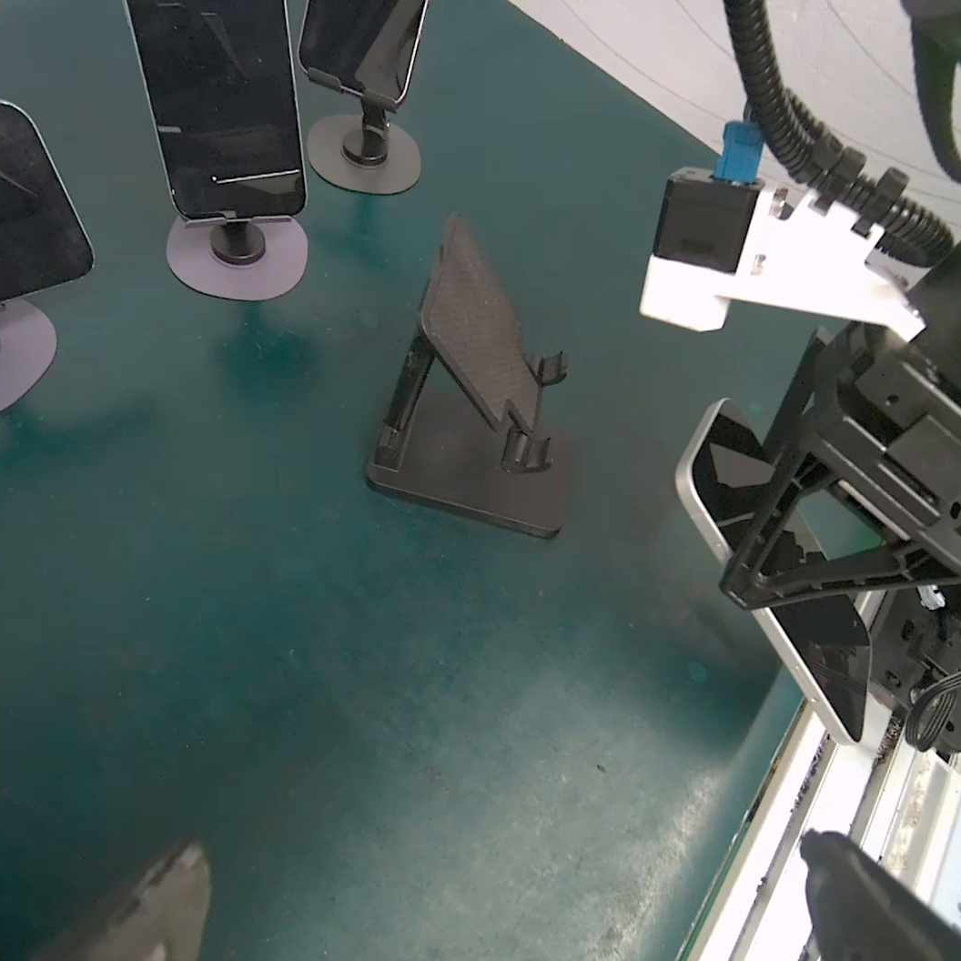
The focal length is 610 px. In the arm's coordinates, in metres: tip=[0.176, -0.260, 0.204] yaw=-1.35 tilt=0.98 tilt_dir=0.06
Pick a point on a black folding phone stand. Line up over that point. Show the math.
Black folding phone stand: pixel (469, 452)
Going straight down, the gripper lands at: (394, 880)
Offset right in the image ≈ 0.028 m
Offset up in the image ≈ 0.206 m
Image right, in the arm's axes = (cos(yaw), sin(yaw)) = (cos(-1.35), sin(-1.35)) = (0.219, -0.976)
Image up, in the arm's axes = (-sin(yaw), cos(yaw)) = (0.976, 0.219)
Move = offset right × image right + offset up × image up = 0.028 × (0.219, -0.976) + 0.206 × (0.976, 0.219) = (0.207, 0.018) m
New position = tip + move = (0.176, -0.260) + (0.207, 0.018) = (0.383, -0.242) m
Distance to move = √(0.207² + 0.018²) = 0.208 m
Lined up to begin with (within 0.02 m)? 0.208 ≥ 0.02, so no
